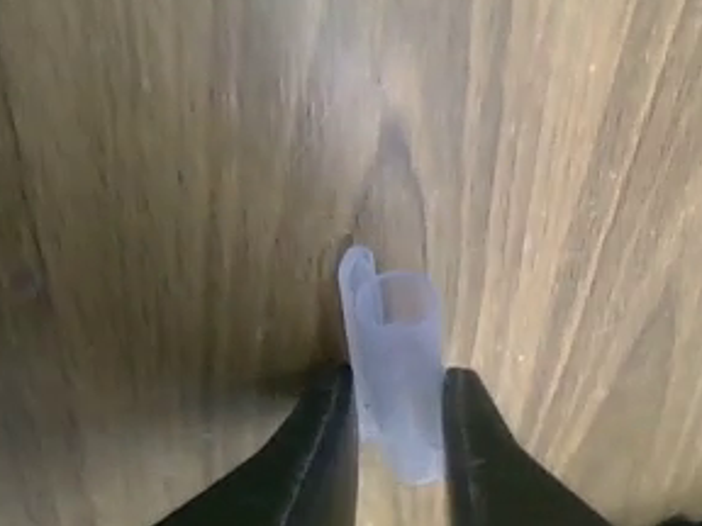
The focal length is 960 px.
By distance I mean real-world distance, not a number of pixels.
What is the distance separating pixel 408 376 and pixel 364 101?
0.048 meters

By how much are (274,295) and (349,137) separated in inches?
1.01

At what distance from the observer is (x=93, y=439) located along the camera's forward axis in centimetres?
13.6

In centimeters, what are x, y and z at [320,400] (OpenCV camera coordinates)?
(-0.4, 1.8, 12.8)

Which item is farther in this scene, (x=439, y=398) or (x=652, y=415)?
(x=652, y=415)

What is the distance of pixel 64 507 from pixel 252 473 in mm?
52

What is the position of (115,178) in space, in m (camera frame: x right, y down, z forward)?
(-0.026, -0.010, 0.111)

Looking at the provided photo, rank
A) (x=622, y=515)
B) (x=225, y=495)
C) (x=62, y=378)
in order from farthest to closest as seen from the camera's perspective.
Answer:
(x=622, y=515) → (x=62, y=378) → (x=225, y=495)

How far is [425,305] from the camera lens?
0.148 meters

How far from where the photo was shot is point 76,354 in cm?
12.5

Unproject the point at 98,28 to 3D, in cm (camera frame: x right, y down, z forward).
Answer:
(-2.5, -2.4, 9.9)

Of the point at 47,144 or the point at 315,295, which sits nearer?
the point at 47,144

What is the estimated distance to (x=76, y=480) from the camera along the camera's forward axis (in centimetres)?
14.0

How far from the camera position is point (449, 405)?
0.124m

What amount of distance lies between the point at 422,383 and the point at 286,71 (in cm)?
5.9

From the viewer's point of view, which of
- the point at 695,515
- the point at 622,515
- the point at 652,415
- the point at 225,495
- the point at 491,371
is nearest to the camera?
the point at 225,495

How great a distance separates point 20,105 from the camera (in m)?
0.101

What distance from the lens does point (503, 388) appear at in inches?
6.90

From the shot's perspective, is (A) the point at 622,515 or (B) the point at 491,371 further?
(A) the point at 622,515

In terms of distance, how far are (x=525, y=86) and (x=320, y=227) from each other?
0.034 meters

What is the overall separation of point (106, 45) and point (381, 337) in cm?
6.4

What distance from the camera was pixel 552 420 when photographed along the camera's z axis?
19.1 centimetres

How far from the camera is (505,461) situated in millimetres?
102
